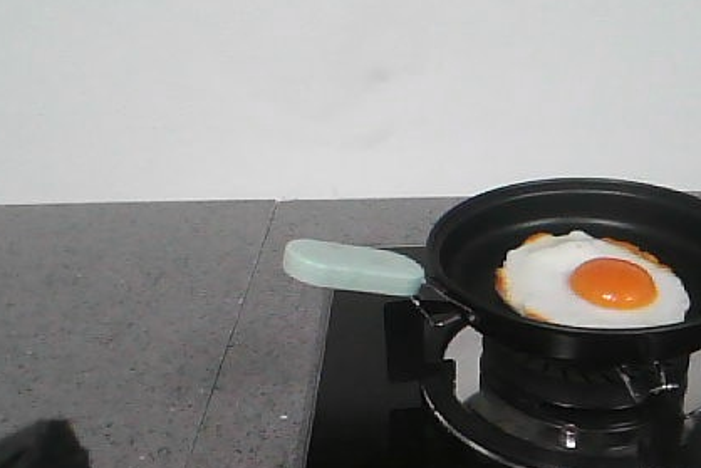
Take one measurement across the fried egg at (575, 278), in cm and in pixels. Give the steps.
Physical span: about 9.2 cm
Opposite edges: (497, 273), (682, 285)
Span in the image = sqrt((682 - 497)^2 + (285 - 273)^2) = 185 px
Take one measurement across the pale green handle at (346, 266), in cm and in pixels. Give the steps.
Physical span: about 6.1 cm
Opposite edges: (283, 258), (423, 277)
Span in the image = sqrt((423 - 283)^2 + (277 - 258)^2) = 141 px
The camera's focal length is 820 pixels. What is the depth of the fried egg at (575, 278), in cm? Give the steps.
Depth = focal length * physical span / span in the image = 820 * 9.2 / 185 = 40.8 cm
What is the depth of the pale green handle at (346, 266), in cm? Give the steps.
Depth = focal length * physical span / span in the image = 820 * 6.1 / 141 = 35.5 cm
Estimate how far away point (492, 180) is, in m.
0.694
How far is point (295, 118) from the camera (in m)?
0.665
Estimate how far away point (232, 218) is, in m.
0.675
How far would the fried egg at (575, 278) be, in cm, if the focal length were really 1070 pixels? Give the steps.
Depth = focal length * physical span / span in the image = 1070 * 9.2 / 185 = 53.2 cm
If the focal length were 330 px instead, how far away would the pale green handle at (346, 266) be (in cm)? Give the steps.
Depth = focal length * physical span / span in the image = 330 * 6.1 / 141 = 14.3 cm
